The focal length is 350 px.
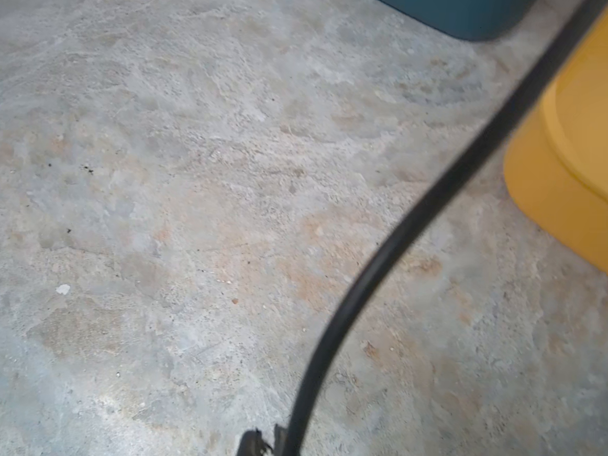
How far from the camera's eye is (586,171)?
0.180 meters

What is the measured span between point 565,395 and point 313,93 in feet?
0.787

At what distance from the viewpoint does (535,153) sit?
0.204 metres

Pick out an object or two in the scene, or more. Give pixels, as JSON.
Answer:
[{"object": "black cable", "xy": [411, 233]}]

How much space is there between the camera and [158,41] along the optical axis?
29.5 centimetres

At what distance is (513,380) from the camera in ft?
0.688

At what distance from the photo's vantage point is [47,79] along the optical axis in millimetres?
281

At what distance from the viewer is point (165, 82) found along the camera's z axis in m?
0.280

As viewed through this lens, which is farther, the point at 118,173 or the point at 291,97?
the point at 291,97

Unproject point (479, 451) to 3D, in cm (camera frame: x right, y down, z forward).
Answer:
(9.5, 11.4, 19.7)

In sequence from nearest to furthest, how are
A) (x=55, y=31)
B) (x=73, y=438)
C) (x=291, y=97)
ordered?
(x=73, y=438) → (x=291, y=97) → (x=55, y=31)

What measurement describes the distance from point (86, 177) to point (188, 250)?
99 mm

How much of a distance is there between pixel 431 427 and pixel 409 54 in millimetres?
246

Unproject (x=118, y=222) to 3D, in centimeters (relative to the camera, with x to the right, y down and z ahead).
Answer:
(-13.3, -0.3, 23.9)

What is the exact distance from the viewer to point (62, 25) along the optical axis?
0.302 m

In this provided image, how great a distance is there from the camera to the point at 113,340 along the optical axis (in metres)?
0.211

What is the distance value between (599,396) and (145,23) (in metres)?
0.403

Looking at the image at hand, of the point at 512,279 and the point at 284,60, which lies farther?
the point at 284,60
